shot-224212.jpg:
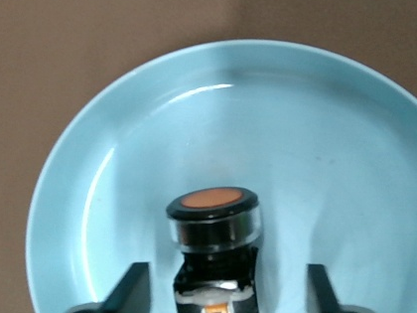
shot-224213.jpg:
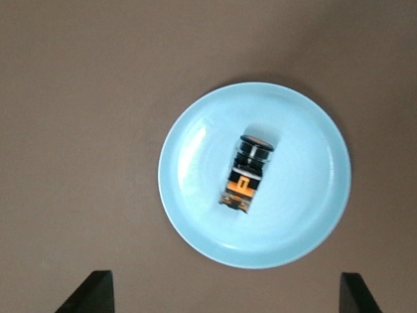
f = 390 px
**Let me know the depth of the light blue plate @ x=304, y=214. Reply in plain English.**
Estimated at 38.4 cm.

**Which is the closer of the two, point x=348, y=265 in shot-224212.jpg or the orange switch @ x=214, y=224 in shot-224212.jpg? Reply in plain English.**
The orange switch @ x=214, y=224 in shot-224212.jpg is closest.

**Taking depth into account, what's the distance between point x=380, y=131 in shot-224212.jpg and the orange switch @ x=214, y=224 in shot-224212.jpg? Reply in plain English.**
Roughly 7.1 cm.

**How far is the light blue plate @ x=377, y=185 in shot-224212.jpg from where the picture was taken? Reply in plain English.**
It's roughly 14.4 cm from the lens.

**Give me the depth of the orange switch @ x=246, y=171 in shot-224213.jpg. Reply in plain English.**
Depth: 34.9 cm.

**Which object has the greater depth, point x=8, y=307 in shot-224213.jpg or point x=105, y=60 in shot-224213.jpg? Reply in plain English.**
Farther: point x=8, y=307 in shot-224213.jpg

